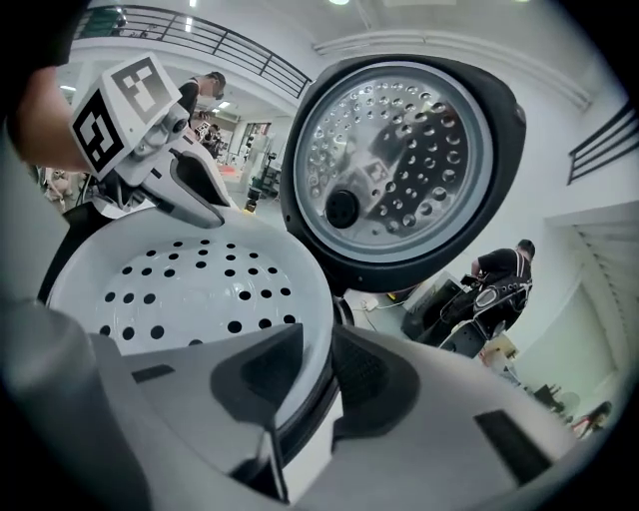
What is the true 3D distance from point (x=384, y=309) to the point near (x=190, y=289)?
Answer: 210.8 cm
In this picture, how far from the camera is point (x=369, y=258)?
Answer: 14.8 cm
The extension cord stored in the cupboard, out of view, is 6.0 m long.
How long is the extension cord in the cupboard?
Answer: 6.0 m
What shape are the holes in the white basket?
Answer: Round
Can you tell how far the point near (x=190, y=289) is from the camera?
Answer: 11.3 cm
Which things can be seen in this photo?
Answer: A cooker with an open lid, a white steamer basket with holes, grippers, a cube with black-and-white markers, people and railings.
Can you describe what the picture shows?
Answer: A fisheye view shows grippers at a cooker with its lid open and a white perforated basket, with people in a large white room behind.
